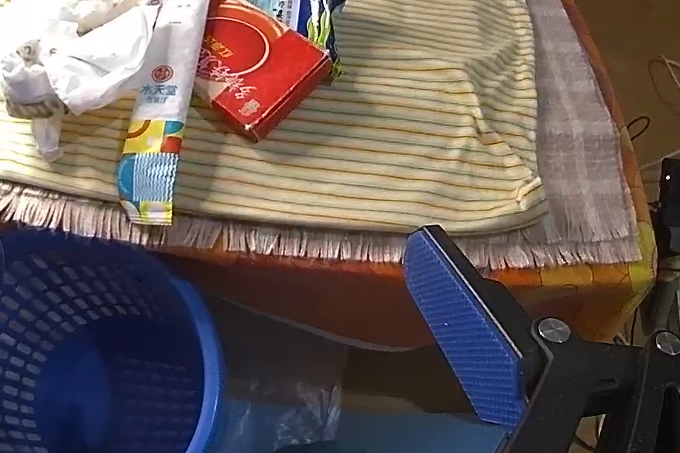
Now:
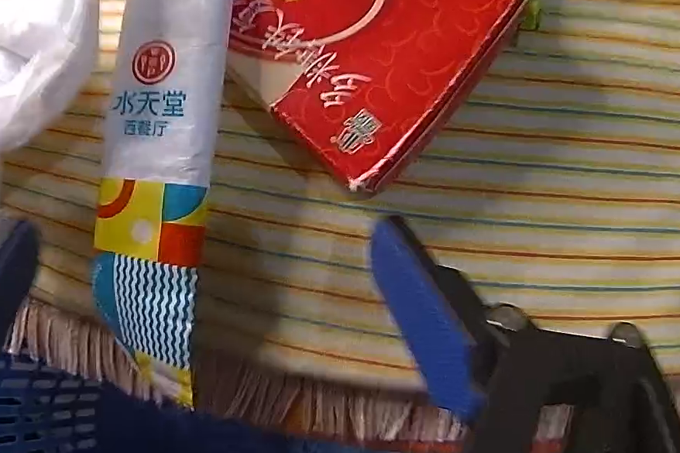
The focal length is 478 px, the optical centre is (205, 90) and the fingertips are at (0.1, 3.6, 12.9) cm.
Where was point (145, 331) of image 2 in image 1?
[149, 187]
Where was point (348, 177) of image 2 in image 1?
[245, 124]
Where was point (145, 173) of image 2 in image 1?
[155, 117]
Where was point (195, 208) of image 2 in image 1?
[178, 130]
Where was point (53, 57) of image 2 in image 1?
[127, 69]
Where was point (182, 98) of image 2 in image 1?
[175, 88]
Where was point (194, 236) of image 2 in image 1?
[177, 142]
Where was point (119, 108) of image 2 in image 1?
[144, 92]
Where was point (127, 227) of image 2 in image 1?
[144, 140]
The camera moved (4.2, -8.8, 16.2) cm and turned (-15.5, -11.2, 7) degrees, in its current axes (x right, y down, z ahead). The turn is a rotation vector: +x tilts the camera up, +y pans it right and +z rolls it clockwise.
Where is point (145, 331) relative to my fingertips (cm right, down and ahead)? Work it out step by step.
Same point in image 1: (149, 187)
Lens distortion: large, but it has little effect on this depth
With the camera's turn undone = (149, 187) rotated by (15.5, 11.2, -7) degrees = (247, 56)
Shift in y = 56 − 331 = -275 px
Pixels from centre = 56 − 90 = -34 px
Depth = (focal length × move down − pixels from centre × move ahead) ÷ shift = (478 × (-8.8) − (-34) × 16.2) ÷ (-275) = (-4206.4 − (-550.8)) ÷ (-275) = -3655.6 ÷ (-275) = 13.3 cm
Right of the camera ≈ -1.9 cm
Down from the camera ≈ 7.4 cm
From the fingertips = (right, down, depth) − fingertips = (-1.9, 7.4, 13.3) − (0.1, 3.6, 12.9) = (-2.0, 3.8, 0.4) cm
Would the fingertips close on that exact spot? no
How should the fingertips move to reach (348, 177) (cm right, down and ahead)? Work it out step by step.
Same point in image 1: (245, 124)
Lens distortion: small
With the camera's turn undone = (245, 124) rotated by (15.5, 11.2, -7) degrees = (340, -19)
Shift in y = -19 − 177 = -196 px
Pixels from centre = -19 − 90 = -109 px
Depth = (focal length × move down − pixels from centre × move ahead) ÷ shift = (478 × (-8.8) − (-109) × 16.2) ÷ (-196) = (-4206.4 − (-1765.8)) ÷ (-196) = -2440.6 ÷ (-196) = 12.5 cm
Right of the camera ≈ 3.9 cm
Down from the camera ≈ 2.4 cm
From the fingertips = (right, down, depth) − fingertips = (3.9, 2.4, 12.5) − (0.1, 3.6, 12.9) = (3.8, -1.2, -0.4) cm
Would the fingertips close on that exact spot? maybe
